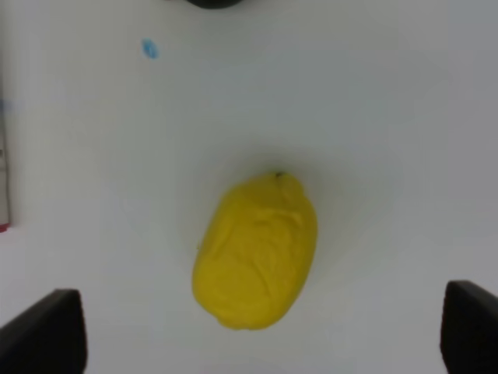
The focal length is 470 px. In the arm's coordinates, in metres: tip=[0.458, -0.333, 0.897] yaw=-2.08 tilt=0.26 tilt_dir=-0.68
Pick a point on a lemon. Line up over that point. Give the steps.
Lemon: pixel (256, 249)
Going straight down, the gripper lands at: (247, 219)
Error right in the picture ≈ 0.005 m
Error up in the picture ≈ -0.015 m
Picture right, in the arm's axes = (cos(yaw), sin(yaw)) = (cos(-2.08), sin(-2.08)) = (-0.487, -0.873)
Picture up, in the arm's axes = (-sin(yaw), cos(yaw)) = (0.873, -0.487)
Move = error right × picture right + error up × picture up = 0.005 × (-0.487, -0.873) + (-0.015) × (0.873, -0.487) = (-0.016, 0.003) m
Target = tip + move = (0.458, -0.333) + (-0.016, 0.003) = (0.442, -0.330) m
Distance to move = √((-0.016)² + 0.003²) = 0.016 m
Lined up to begin with (within 0.02 m)? 0.016 < 0.02, so yes
